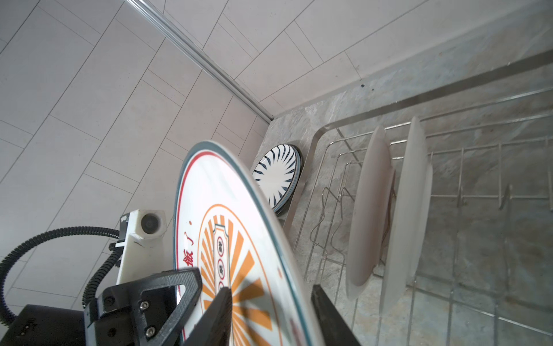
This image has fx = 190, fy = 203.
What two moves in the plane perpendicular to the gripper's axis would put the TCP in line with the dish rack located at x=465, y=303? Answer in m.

0.209 m to the right; 0.110 m down

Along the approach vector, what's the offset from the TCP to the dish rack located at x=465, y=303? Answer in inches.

approximately 2.8 in

